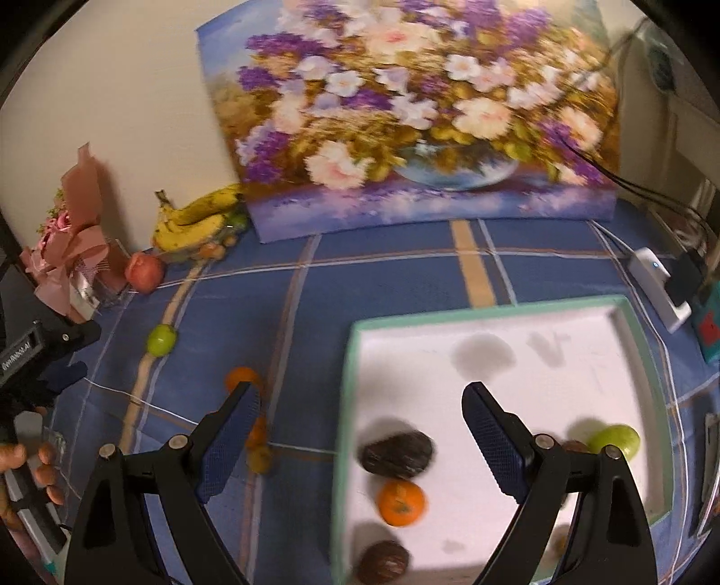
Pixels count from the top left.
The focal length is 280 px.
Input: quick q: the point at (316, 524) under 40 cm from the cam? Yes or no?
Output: yes
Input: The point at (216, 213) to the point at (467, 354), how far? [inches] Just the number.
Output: 17
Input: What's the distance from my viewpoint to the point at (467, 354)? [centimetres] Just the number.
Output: 23
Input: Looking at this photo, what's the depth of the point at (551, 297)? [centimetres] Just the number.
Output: 24
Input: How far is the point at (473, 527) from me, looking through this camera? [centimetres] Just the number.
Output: 14
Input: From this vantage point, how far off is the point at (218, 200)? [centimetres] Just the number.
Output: 38
